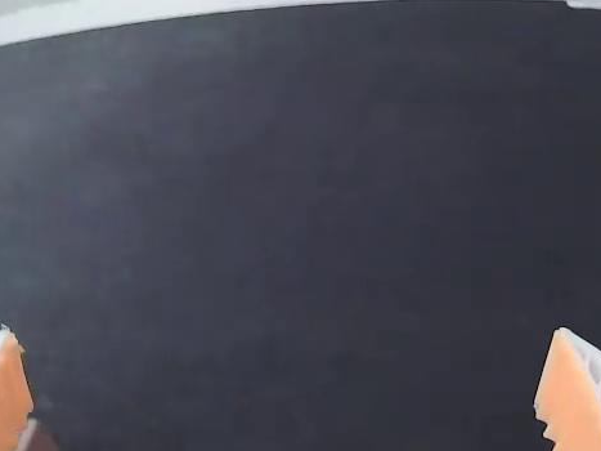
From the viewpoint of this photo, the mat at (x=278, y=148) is 64 centimeters away.
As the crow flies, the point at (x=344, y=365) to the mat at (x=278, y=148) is 25 centimeters.
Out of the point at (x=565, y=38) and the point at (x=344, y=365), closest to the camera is the point at (x=344, y=365).
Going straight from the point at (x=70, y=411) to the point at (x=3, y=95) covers 53 centimeters.
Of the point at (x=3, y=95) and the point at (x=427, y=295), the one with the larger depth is the point at (x=3, y=95).
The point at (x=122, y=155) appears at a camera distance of 68 centimeters.
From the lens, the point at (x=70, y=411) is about 46 centimeters away.
